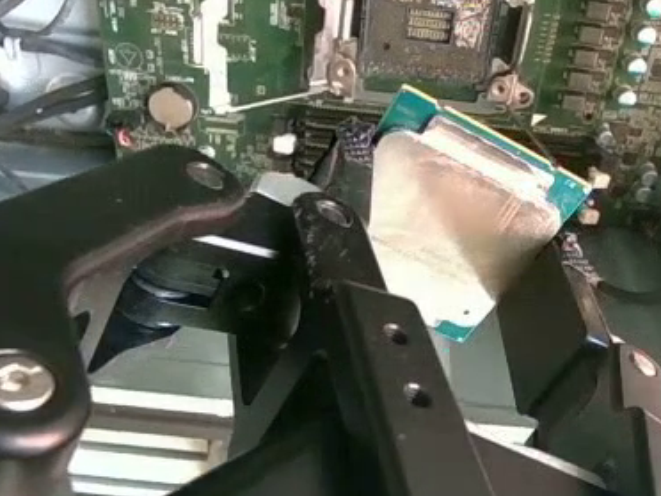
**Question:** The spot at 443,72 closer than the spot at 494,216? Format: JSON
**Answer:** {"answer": false}

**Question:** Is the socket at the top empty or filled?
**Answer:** Empty.

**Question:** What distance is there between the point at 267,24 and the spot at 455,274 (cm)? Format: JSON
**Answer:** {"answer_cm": 19.6}

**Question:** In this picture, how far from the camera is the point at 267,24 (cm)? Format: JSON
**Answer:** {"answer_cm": 31.0}

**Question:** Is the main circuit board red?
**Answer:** No, it's green.

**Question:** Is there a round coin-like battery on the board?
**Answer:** Yes, there is a round coin-like battery on the left side of the board.

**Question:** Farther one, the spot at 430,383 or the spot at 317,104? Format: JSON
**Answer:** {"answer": "spot at 317,104"}

